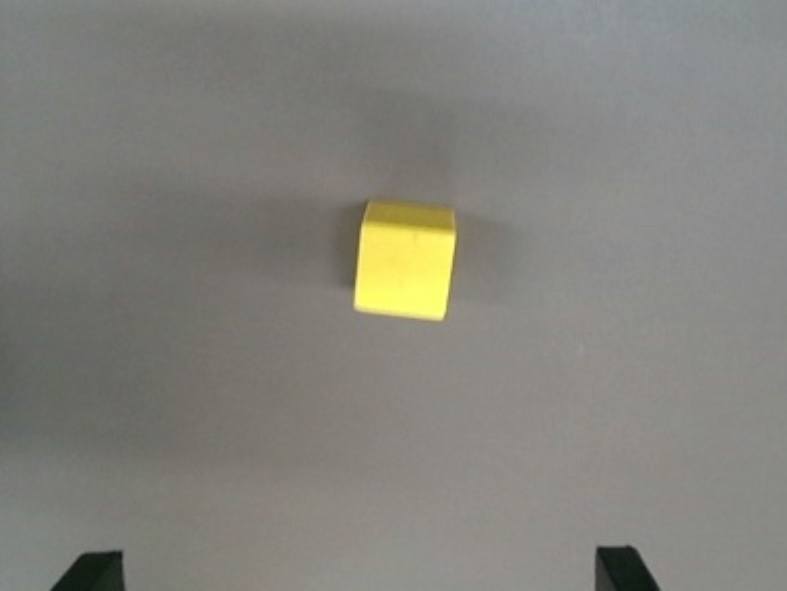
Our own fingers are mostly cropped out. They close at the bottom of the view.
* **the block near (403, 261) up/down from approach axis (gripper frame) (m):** up: 0.04
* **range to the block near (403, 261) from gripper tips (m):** 0.27
